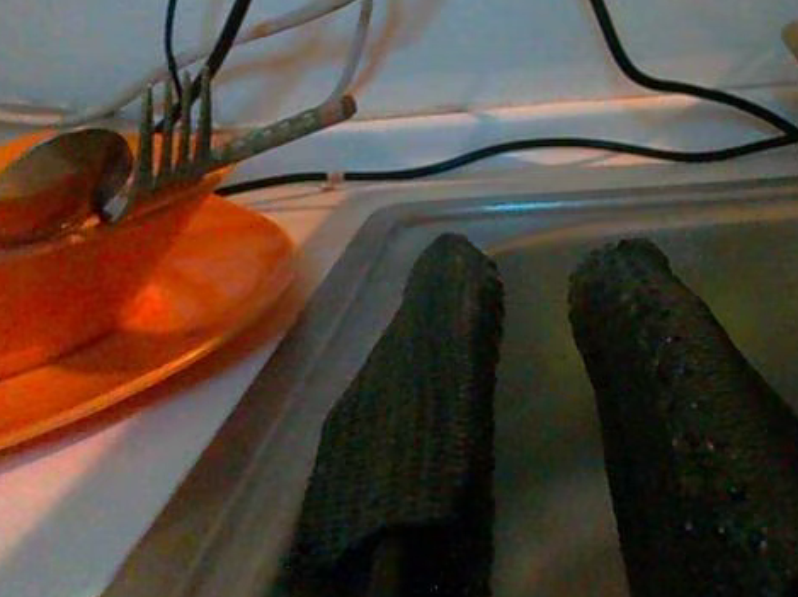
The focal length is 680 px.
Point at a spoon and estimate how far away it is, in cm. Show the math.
Location: (45, 179)
Opposite edges: (23, 155), (71, 231)
Size in the image = sqrt((71 - 23)^2 + (231 - 155)^2) = 90 px
Real size: about 2.6 cm
Depth = focal length * real size / size in the image = 680 * 2.6 / 90 = 19.6 cm
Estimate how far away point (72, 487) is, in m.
0.18
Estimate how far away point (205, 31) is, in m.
0.39
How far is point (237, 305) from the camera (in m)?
0.26
